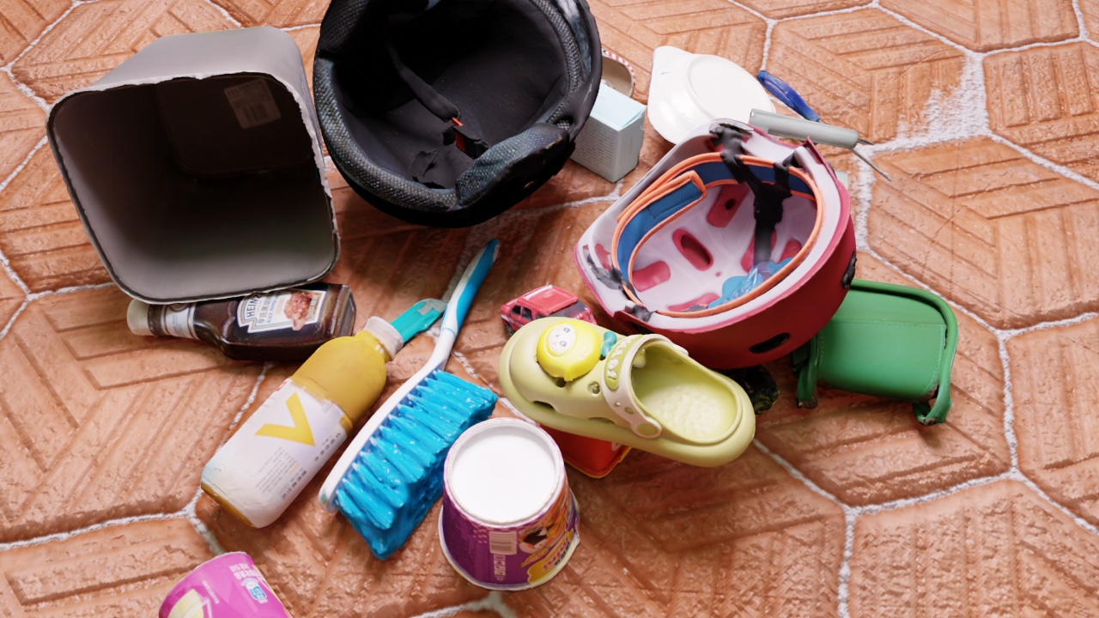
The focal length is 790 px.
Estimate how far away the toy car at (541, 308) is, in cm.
68.2
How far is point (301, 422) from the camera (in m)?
0.60
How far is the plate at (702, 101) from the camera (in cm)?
85.0
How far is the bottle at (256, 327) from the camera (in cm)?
71.2
